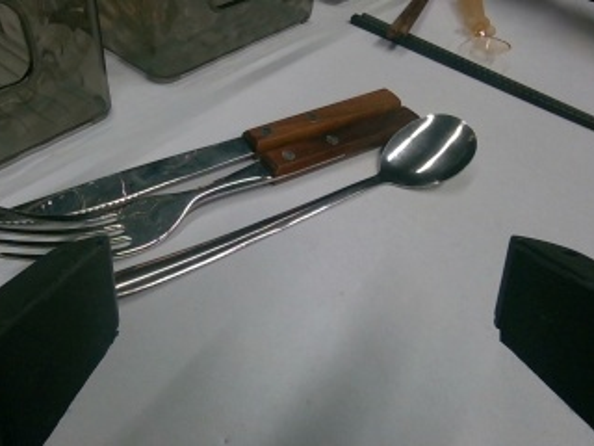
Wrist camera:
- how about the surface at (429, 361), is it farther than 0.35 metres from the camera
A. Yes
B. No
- B
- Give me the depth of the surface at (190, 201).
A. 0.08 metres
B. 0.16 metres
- B
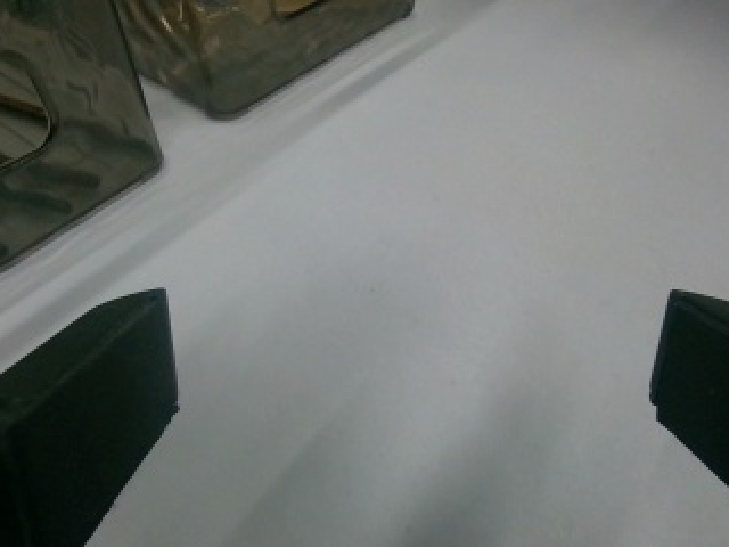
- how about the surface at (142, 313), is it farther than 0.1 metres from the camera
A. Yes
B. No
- B
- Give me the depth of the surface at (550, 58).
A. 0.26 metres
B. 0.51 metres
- A
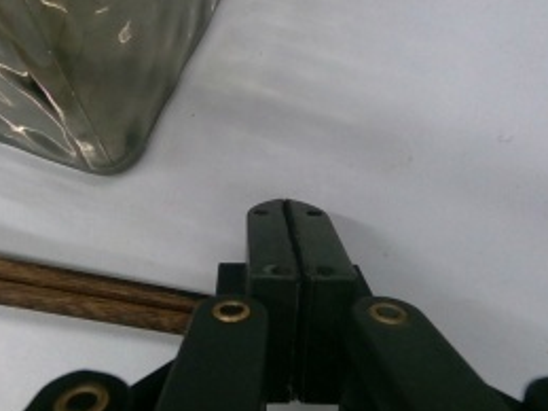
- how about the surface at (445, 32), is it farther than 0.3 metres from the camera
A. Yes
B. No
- B
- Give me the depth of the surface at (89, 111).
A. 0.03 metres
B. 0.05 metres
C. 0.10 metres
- C
